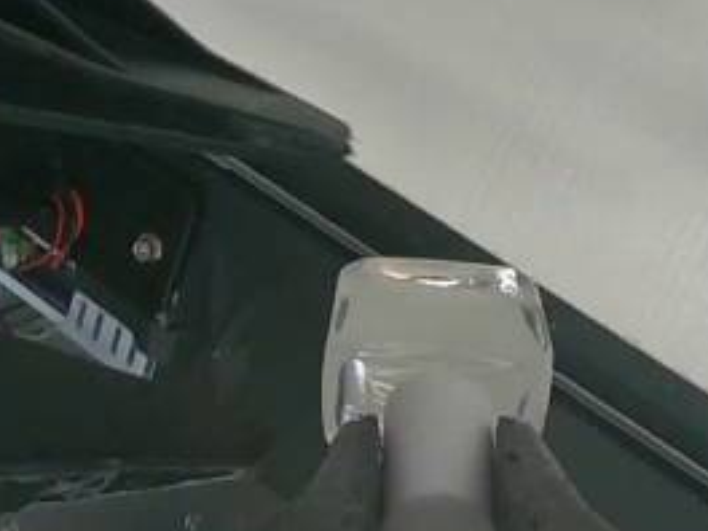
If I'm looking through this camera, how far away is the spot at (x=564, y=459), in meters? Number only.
0.418
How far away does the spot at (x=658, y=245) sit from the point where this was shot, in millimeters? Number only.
377
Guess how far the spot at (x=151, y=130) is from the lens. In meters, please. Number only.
0.154
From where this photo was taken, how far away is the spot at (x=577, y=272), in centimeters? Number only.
39.6
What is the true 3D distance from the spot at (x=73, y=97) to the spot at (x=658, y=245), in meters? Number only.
0.273
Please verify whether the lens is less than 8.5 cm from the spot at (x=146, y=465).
no
